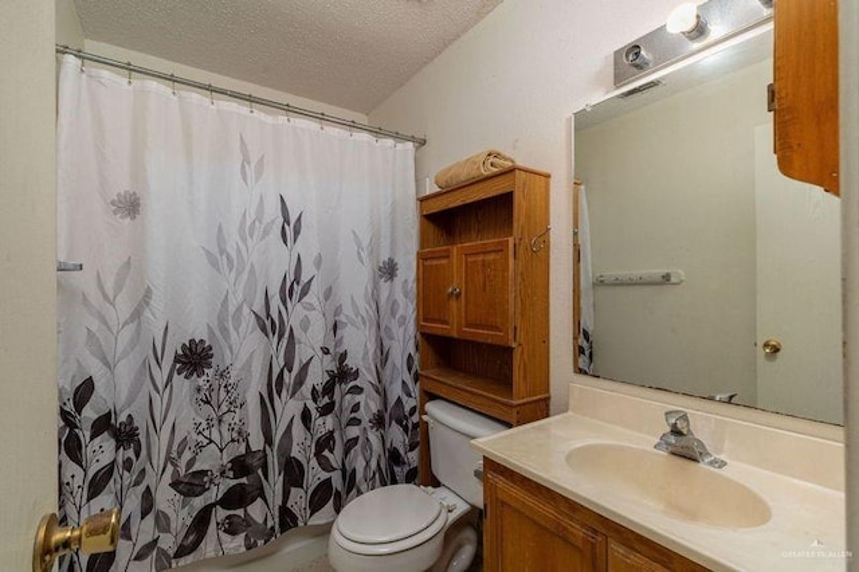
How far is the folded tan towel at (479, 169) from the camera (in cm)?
143.6
